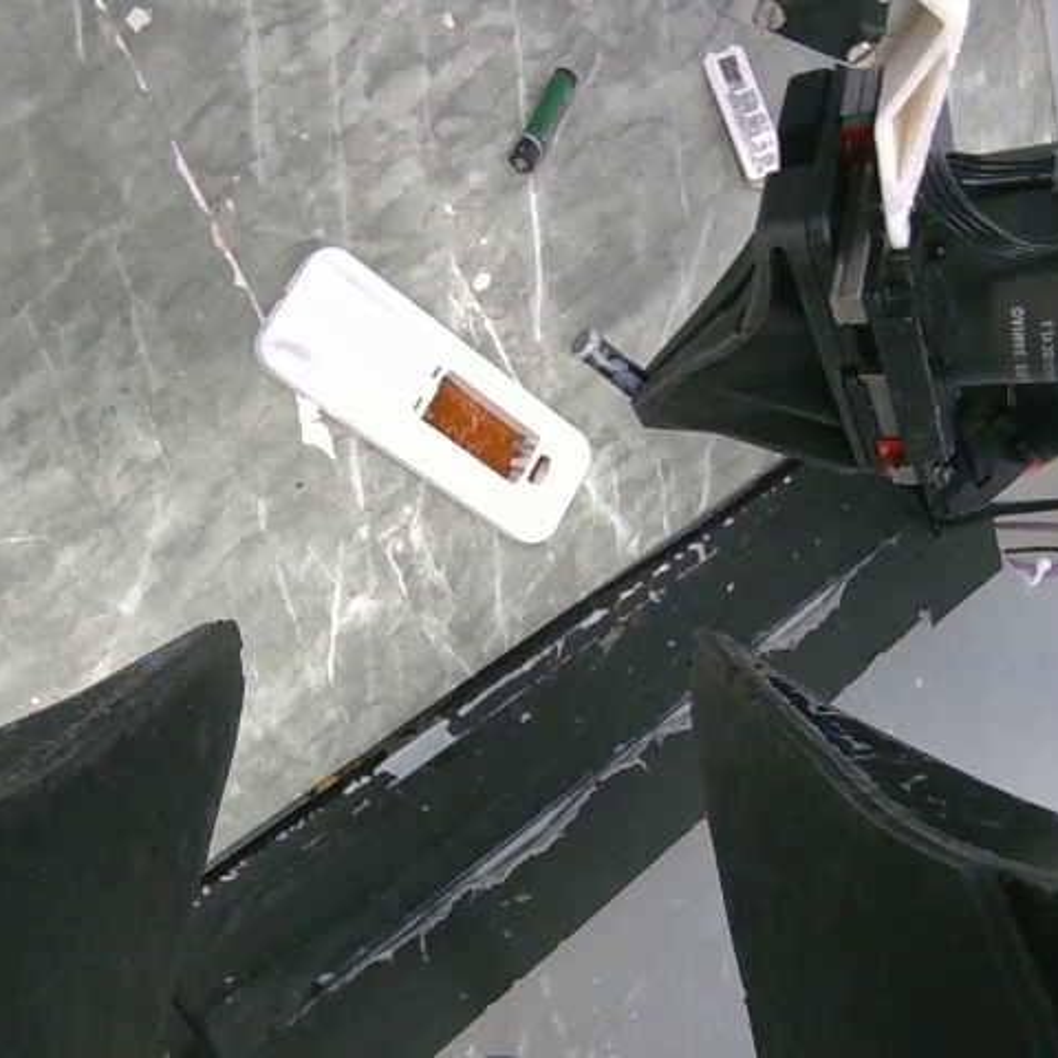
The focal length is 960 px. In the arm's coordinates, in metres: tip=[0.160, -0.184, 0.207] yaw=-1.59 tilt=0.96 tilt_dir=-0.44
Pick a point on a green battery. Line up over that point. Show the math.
Green battery: at (541, 131)
Going straight down, the gripper lands at: (190, 564)
Gap right in the picture ≈ 0.126 m
Gap up in the picture ≈ 0.163 m
Picture right, in the arm's axes = (cos(yaw), sin(yaw)) = (cos(-1.59), sin(-1.59)) = (-0.019, -1.000)
Picture up, in the arm's axes = (-sin(yaw), cos(yaw)) = (1.000, -0.019)
Move = gap right × picture right + gap up × picture up = 0.126 × (-0.019, -1.000) + 0.163 × (1.000, -0.019) = (0.161, -0.129) m
Target = tip + move = (0.160, -0.184) + (0.161, -0.129) = (0.321, -0.313) m
Length of the move = √(0.161² + (-0.129)²) = 0.206 m
Already lined up (within 0.02 m)? 0.206 ≥ 0.02, so no
